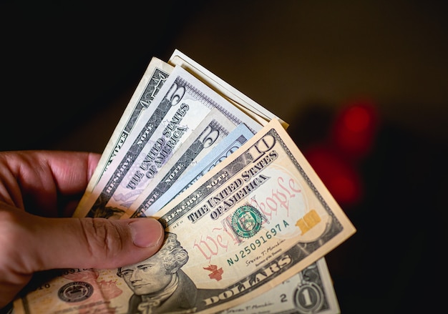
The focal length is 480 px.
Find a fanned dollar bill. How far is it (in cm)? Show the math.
Location: (157, 141)
Edges: (83, 215), (209, 88)
Size in pixels = sqrt((209 - 83)^2 + (215 - 88)^2) = 179 px
Actual size ≈ 9.0 cm
Depth = focal length * actual size / size in pixels = 480 * 9.0 / 179 = 24.1 cm
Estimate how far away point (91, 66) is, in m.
0.29
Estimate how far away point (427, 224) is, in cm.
29.9
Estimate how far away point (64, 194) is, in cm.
26.2
